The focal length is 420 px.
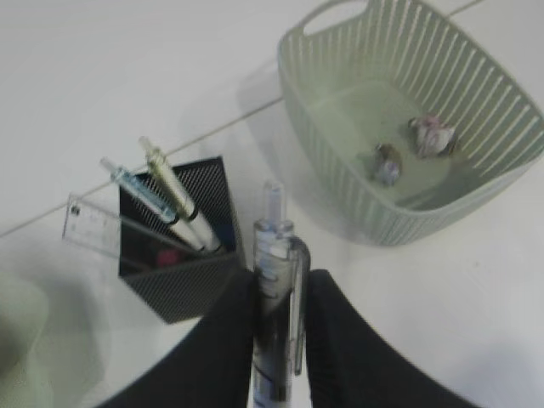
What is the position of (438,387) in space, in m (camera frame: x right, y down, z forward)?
(0.026, 0.031, 0.067)

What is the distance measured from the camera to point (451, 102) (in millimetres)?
392

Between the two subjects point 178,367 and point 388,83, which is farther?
point 388,83

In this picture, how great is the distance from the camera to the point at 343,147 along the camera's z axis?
411mm

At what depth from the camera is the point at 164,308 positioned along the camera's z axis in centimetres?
30.2

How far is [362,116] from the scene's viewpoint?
0.428 m

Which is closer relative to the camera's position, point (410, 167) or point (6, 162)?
point (410, 167)

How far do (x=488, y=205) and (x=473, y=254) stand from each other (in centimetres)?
5.2

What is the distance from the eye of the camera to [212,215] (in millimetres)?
315

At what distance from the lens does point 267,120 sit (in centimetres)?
43.6

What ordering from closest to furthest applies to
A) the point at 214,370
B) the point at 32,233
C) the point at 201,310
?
the point at 214,370
the point at 201,310
the point at 32,233

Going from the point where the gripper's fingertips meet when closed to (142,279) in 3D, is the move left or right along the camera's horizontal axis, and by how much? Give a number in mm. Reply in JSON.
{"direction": "left", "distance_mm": 79}

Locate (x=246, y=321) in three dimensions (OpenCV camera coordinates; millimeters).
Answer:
(-6, 28, 90)

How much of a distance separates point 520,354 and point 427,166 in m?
0.170

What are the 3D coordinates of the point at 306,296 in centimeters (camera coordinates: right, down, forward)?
(0.9, 2.7, 10.6)

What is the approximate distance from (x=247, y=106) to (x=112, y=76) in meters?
0.162

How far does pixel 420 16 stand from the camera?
1.263ft

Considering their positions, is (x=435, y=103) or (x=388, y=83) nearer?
(x=435, y=103)

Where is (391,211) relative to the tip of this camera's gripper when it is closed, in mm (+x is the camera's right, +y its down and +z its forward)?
(77, -18, 158)

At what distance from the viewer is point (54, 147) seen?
0.431 m

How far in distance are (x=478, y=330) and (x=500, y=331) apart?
0.016 meters

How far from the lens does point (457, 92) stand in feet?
1.253

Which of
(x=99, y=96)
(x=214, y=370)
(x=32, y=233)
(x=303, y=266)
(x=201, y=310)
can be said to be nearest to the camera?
(x=214, y=370)

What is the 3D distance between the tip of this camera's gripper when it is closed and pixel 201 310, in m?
0.228

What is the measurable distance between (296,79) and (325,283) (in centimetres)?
32.5

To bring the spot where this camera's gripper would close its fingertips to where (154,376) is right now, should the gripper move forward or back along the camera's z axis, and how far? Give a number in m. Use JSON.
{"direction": "back", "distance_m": 0.051}

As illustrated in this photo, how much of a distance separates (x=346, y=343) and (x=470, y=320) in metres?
0.292
